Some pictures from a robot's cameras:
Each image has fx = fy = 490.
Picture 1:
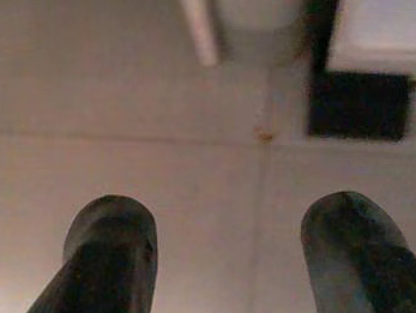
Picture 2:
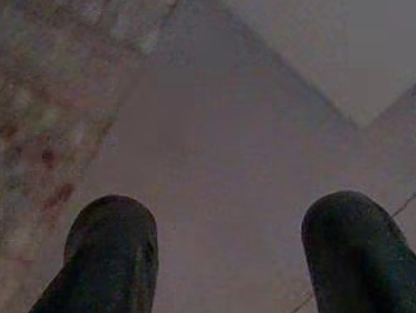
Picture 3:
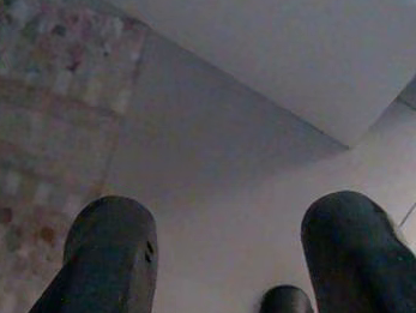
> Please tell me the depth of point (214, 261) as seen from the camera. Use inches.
24.8 in
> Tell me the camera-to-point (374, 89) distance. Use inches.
15.6 in
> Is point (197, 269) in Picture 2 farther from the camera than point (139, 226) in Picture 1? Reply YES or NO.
YES
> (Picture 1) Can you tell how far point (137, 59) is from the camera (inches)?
25.1 in
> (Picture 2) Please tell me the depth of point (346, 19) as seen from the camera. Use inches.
17.3 in
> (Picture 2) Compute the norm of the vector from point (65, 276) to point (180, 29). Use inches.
25.5 in
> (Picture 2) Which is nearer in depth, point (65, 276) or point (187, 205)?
Point (65, 276)
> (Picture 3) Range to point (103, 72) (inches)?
27.5 in
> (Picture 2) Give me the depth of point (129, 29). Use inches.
27.5 in
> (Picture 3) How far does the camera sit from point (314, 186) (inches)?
24.5 in
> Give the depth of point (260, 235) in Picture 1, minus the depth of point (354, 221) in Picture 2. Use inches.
18.2 in
